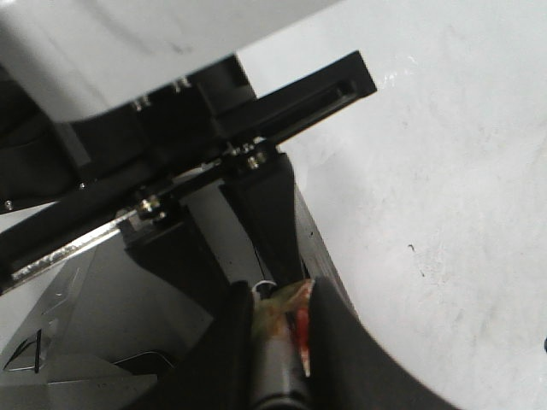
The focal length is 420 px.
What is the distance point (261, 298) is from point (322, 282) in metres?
0.02

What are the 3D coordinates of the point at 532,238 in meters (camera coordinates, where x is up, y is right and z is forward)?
(-0.023, 0.139, 0.229)

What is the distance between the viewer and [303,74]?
14.25 inches

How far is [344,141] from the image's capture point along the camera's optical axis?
32.2 cm

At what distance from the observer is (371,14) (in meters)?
0.33

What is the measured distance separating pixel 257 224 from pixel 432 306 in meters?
0.15

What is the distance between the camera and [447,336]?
9.77 inches

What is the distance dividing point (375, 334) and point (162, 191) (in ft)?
0.63

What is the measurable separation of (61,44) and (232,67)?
3.14 inches

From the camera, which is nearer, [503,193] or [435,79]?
[503,193]

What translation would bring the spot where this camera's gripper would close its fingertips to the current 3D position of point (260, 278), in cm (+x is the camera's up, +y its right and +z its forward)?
(-0.4, -0.8, 6.2)

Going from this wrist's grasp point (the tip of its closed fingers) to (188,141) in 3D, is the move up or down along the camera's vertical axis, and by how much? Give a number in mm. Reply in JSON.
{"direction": "up", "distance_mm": 51}

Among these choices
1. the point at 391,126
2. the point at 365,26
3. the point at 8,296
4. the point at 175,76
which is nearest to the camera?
the point at 175,76

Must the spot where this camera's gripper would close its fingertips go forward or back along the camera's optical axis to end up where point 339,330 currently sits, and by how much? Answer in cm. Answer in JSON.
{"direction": "back", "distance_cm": 3.4}

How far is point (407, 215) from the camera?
277 mm

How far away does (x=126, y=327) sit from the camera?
1.14 meters

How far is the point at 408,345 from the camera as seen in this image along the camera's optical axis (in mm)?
262

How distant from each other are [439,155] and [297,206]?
0.383 feet

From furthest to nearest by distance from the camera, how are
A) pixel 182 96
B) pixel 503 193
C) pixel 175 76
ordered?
pixel 503 193, pixel 182 96, pixel 175 76

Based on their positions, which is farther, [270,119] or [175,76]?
[270,119]

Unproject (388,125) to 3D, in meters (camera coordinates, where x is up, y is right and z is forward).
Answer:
(0.050, 0.080, 0.300)

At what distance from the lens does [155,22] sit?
0.280 ft

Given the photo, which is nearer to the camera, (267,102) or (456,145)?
(267,102)

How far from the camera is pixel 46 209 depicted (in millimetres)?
135

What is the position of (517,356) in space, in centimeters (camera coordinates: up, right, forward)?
(-8.5, 12.8, 22.4)

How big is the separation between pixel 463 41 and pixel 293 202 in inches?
7.54

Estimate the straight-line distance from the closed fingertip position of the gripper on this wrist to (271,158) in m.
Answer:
0.06
